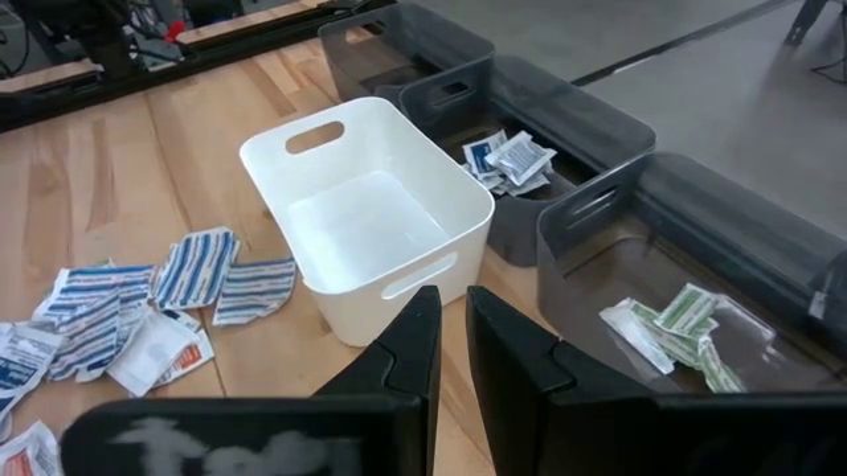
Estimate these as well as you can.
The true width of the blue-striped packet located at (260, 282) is 0.06 m.
